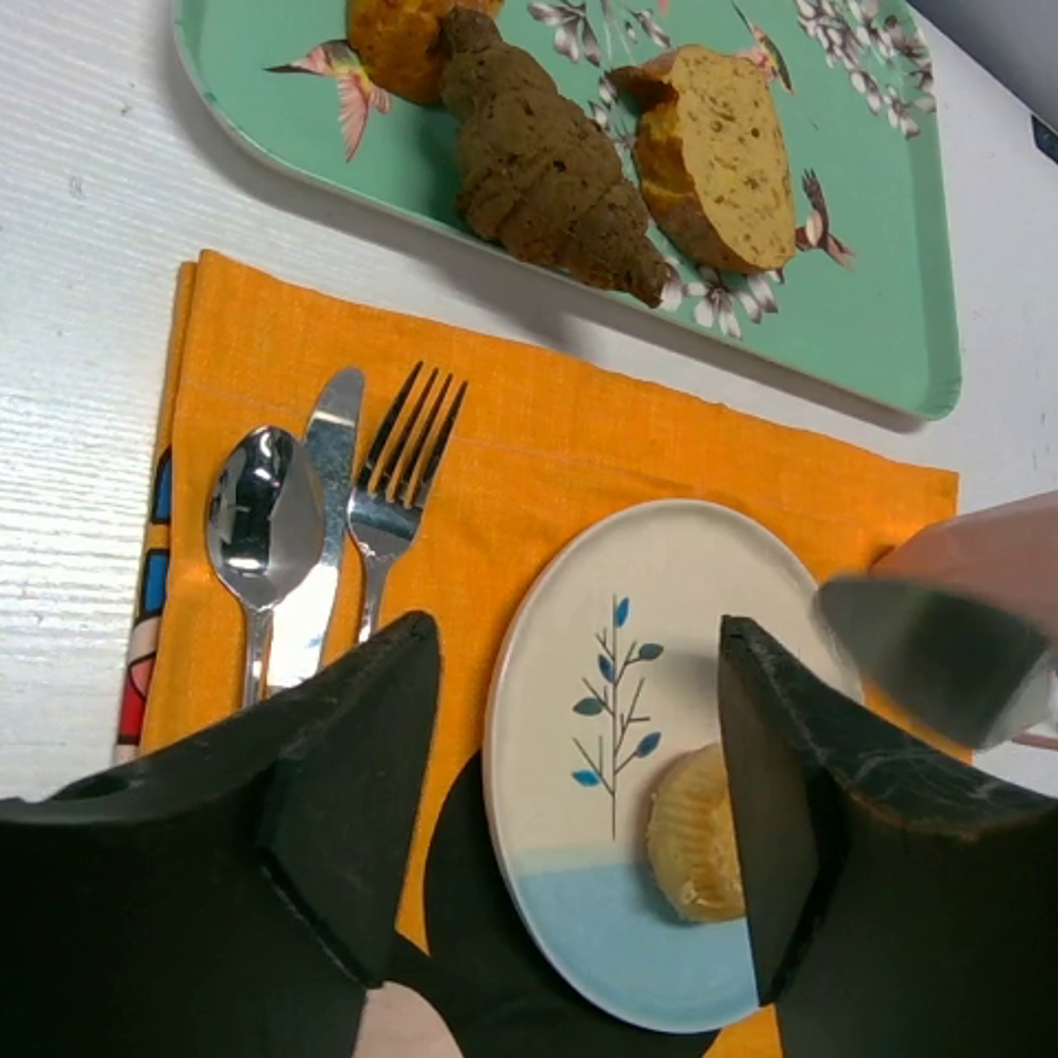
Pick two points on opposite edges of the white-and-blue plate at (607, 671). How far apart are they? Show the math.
True size ≈ 20.1 cm
Edge pixels: (579, 990), (729, 511)
Size in pixels = √((729 - 579)² + (990 - 511)²) = 502 px
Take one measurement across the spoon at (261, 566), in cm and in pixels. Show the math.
True size ≈ 3.0 cm
Edge pixels: (212, 566), (314, 566)
Size in pixels = 314 - 212 = 102 px
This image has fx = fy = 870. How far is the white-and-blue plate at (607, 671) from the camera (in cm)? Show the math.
Distance = focal length · true size / size in pixels = 870 · 20.1 / 502 = 34.8 cm
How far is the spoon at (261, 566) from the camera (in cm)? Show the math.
Distance = focal length · true size / size in pixels = 870 · 3.0 / 102 = 25.6 cm
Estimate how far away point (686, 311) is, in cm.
41.1
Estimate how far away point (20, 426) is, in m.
0.238
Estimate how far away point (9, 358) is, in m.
0.240
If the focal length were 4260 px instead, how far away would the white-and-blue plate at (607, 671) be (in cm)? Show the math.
Distance = focal length · true size / size in pixels = 4260 · 20.1 / 502 = 170.6 cm
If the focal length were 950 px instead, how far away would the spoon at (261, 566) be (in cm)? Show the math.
Distance = focal length · true size / size in pixels = 950 · 3.0 / 102 = 27.9 cm
